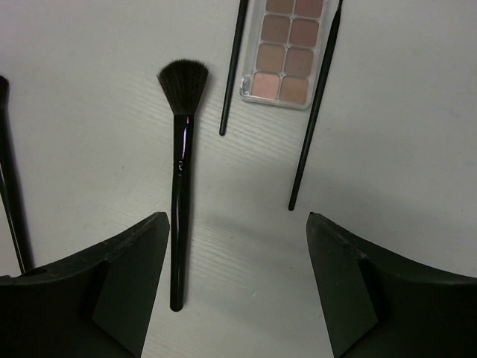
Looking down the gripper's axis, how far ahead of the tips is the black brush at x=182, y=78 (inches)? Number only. 4.5
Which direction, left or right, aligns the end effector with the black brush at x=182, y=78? left
